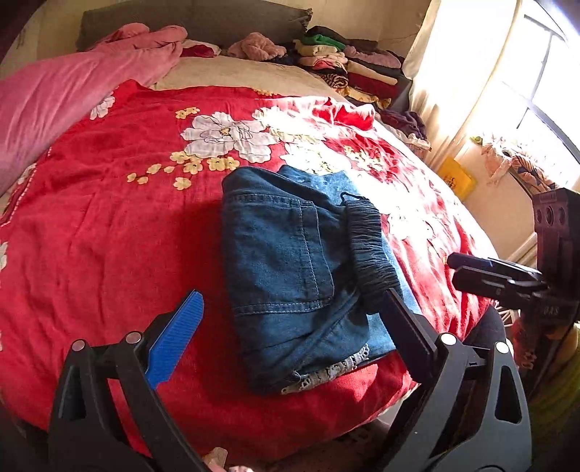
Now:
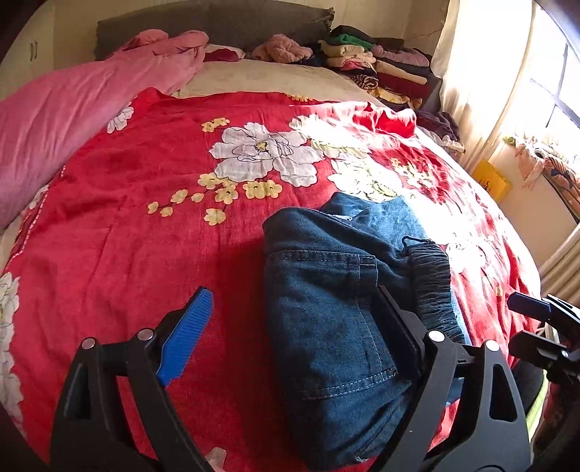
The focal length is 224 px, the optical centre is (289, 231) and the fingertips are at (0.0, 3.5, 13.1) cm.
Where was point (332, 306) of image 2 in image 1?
[276, 238]
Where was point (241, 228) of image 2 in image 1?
[203, 191]
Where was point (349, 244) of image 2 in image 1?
[291, 194]
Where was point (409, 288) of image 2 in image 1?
[343, 229]
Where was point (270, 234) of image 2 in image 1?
[227, 185]
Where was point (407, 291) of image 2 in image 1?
[342, 231]
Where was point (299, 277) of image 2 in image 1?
[249, 212]
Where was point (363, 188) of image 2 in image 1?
[312, 166]
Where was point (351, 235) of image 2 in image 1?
[293, 187]
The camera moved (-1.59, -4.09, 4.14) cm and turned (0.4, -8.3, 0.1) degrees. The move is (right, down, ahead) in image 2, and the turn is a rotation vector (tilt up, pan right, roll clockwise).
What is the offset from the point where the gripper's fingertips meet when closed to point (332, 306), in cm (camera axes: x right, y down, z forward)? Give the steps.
In image 1: (276, 238)
Lens distortion: too large to triangulate
Depth ≈ 13.8 cm
Right of the camera ≈ 2.8 cm
Down from the camera ≈ 4.9 cm
From the fingertips = (right, down, depth) − fingertips = (2.8, 4.9, 13.8) − (0.0, 3.5, 13.1) = (2.8, 1.4, 0.7) cm
Between the fingers? maybe
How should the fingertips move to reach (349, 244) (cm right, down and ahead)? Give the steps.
In image 1: (291, 194)
Lens distortion: small
Corrected for the turn = (291, 194) rotated by (-0.4, 8.3, -0.1) degrees = (324, 195)
Shift in y = 195 − 244 = -49 px
Pixels from centre = 195 − 231 = -36 px
Depth = (focal length × move down − pixels from centre × move ahead) / shift = (224 × (-4.09) − (-36) × 4.14) / (-49) = (-916.16 − (-149.04)) / (-49) = -767.12 / (-49) = 15.7 cm
Right of the camera = (x − centre x) × depth / focal length = (349 − 289) × 15.7 / 224 = 4.2 cm
Down from the camera = (y − centre y) × depth / focal length = (244 − 231) × 15.7 / 224 = 0.9 cm
From the fingertips = (right, down, depth) − fingertips = (4.2, 0.9, 15.7) − (0.0, 3.5, 13.1) = (4.2, -2.6, 2.6) cm
Between the fingers? no
